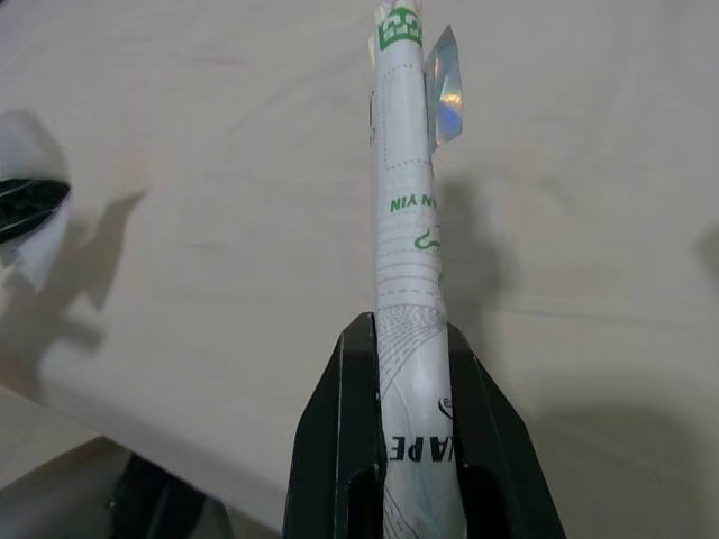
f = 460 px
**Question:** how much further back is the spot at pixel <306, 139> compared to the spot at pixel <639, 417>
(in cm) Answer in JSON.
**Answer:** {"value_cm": 16}

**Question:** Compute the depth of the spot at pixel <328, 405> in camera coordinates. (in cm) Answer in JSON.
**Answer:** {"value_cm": 8}

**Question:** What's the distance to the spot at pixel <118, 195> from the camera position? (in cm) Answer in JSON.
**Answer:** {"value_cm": 34}

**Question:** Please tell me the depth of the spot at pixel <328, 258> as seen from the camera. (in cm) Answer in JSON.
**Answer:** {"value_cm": 23}

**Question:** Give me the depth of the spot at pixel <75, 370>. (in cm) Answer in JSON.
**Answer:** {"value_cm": 26}

